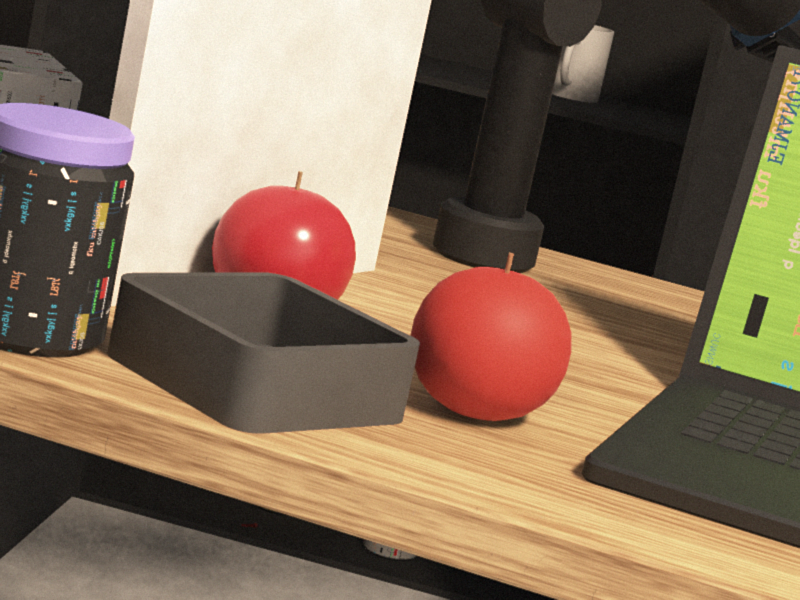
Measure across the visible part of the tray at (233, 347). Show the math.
True size ≈ 14.9 cm
Edges: (112, 326), (411, 380)
Size in pixels = √((411 − 112)² + (380 − 326)²) = 304 px
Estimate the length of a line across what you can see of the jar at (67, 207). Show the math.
True size ≈ 12.2 cm
Edges: (67, 109), (67, 356)
Size in pixels = 356 − 109 = 247 px
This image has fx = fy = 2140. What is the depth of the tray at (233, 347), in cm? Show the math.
Distance = focal length × true size / size in pixels = 2140 × 14.9 / 304 = 104.9 cm
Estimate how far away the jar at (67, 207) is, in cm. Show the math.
Distance = focal length × true size / size in pixels = 2140 × 12.2 / 247 = 105.7 cm
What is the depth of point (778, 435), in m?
1.125
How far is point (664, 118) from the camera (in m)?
2.680
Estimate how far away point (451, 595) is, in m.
2.728
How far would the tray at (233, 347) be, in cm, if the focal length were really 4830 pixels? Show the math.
Distance = focal length × true size / size in pixels = 4830 × 14.9 / 304 = 236.7 cm
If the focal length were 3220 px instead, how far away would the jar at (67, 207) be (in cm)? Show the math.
Distance = focal length × true size / size in pixels = 3220 × 12.2 / 247 = 159.0 cm
